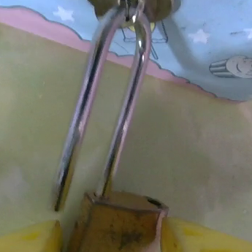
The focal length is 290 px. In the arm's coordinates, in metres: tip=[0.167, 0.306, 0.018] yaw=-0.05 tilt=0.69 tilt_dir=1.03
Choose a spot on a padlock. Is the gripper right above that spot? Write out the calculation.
Padlock: at (118, 235)
Where the gripper would land: (111, 234)
Error right in the picture ≈ 0.001 m
Error up in the picture ≈ 0.000 m
Picture right, in the arm's axes = (cos(yaw), sin(yaw)) = (cos(-0.05), sin(-0.05)) = (0.999, -0.050)
Picture up, in the arm's axes = (-sin(yaw), cos(yaw)) = (0.050, 0.999)
Move = error right × picture right + error up × picture up = 0.001 × (0.999, -0.050) + 0.000 × (0.050, 0.999) = (0.001, 0.000) m
Goal = tip + move = (0.167, 0.306) + (0.001, 0.000) = (0.168, 0.306) m
Distance to move = √(0.001² + 0.000²) = 0.001 m
Lined up (within 0.02 m)? 0.001 < 0.02, so yes
